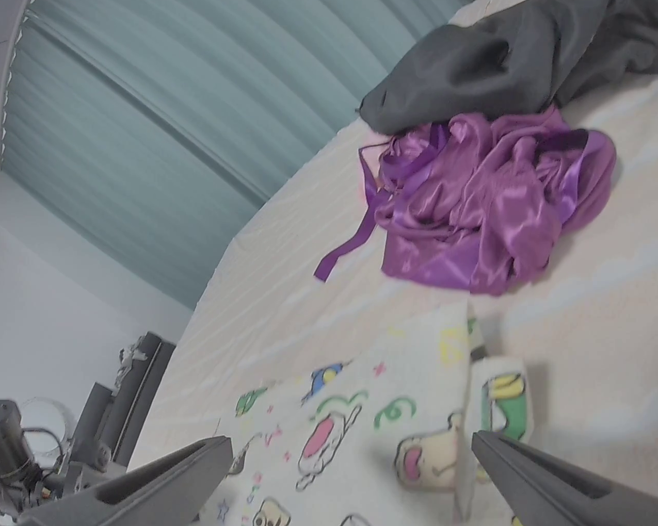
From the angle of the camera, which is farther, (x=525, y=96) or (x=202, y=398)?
(x=202, y=398)

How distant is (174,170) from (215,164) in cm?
31.2

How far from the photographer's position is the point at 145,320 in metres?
2.20

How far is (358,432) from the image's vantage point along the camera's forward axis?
0.12 m

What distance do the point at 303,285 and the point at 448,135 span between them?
0.885 ft

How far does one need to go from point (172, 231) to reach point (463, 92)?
220.6 cm

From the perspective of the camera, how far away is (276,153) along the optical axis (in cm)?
152.9

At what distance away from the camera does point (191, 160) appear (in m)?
1.58

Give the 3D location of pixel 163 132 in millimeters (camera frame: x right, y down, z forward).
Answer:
(-1022, -834, 1466)

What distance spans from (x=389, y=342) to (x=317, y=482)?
0.297 ft

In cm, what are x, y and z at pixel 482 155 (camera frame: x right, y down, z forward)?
(12.2, -9.0, 19.3)

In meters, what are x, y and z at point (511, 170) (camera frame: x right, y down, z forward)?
(0.116, -0.064, 0.150)

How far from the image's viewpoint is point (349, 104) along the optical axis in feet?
4.31

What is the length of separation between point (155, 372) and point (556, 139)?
2770mm

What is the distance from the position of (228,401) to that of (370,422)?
31.7 centimetres

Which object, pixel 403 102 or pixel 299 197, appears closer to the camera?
pixel 403 102

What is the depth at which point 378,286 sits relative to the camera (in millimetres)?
259

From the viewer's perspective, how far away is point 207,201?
1762 millimetres

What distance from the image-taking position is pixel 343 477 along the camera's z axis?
0.345ft

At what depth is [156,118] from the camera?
1409 millimetres

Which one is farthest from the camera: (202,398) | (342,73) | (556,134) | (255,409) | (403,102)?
(342,73)

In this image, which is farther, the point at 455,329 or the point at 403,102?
the point at 403,102

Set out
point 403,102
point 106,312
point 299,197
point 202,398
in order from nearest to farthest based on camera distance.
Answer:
point 403,102 < point 202,398 < point 299,197 < point 106,312
